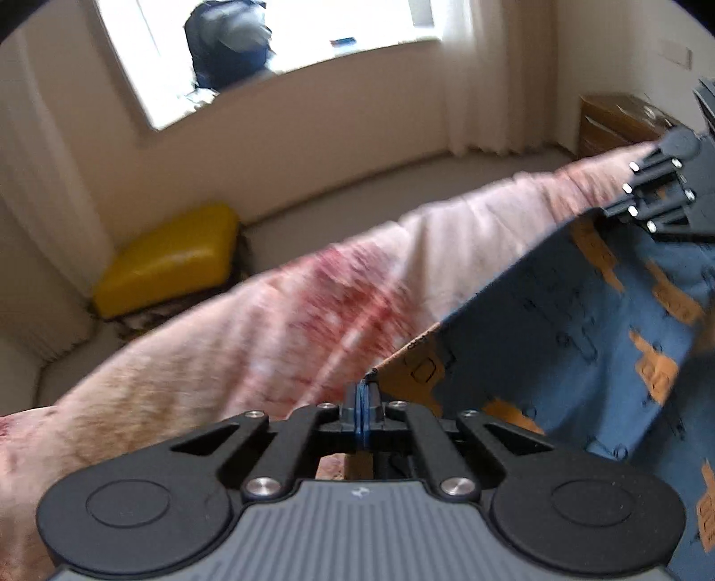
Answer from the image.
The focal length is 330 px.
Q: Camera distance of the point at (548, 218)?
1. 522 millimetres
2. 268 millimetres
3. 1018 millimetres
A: 2.
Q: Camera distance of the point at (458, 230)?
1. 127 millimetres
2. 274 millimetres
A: 2.
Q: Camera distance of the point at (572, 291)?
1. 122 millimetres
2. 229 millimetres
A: 2.
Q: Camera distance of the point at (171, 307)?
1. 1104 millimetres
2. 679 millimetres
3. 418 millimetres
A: 1.
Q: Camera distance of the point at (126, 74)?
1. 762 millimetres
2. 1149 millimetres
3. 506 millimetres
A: 1.
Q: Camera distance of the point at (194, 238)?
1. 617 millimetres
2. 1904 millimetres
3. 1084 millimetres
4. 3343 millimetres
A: 3.
